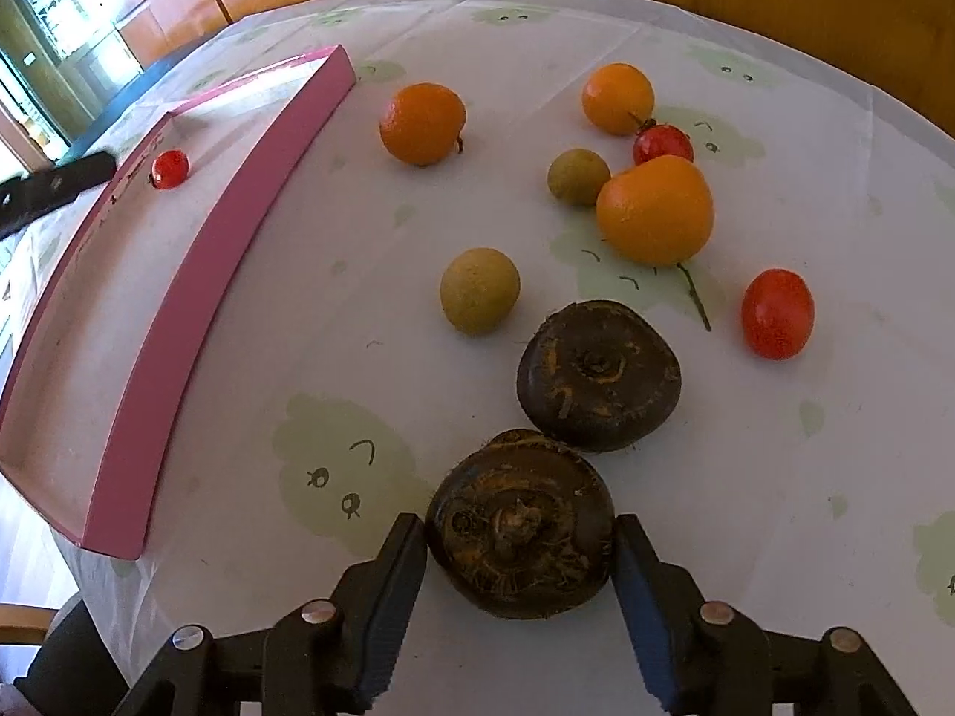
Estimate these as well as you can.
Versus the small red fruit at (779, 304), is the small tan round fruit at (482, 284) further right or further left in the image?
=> left
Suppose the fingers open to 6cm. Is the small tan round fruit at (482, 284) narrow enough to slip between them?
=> yes
